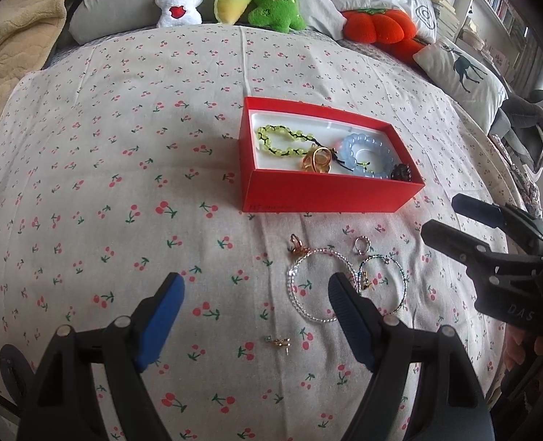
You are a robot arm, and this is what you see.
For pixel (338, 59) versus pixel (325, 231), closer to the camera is pixel (325, 231).
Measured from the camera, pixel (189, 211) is 0.173 m away.
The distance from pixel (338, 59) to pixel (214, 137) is 0.340 m.
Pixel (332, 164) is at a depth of 0.194 m.
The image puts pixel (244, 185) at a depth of 0.179 m.
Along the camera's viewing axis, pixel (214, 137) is 0.219 m out.
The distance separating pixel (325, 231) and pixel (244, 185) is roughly 0.084 m.
